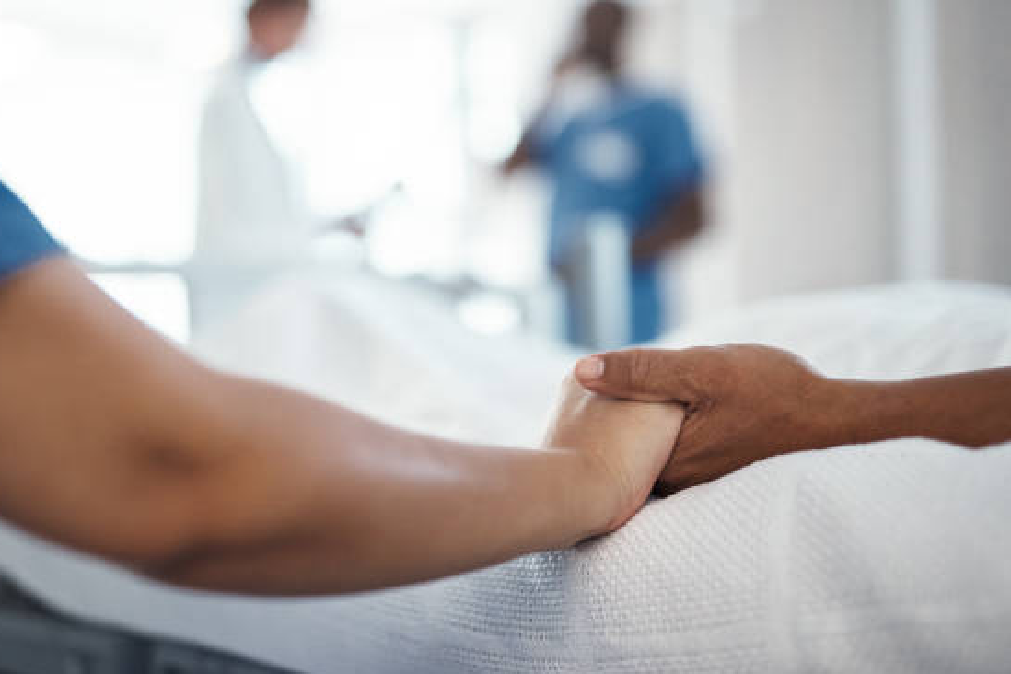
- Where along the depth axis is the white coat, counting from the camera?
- About 349 cm from the camera.
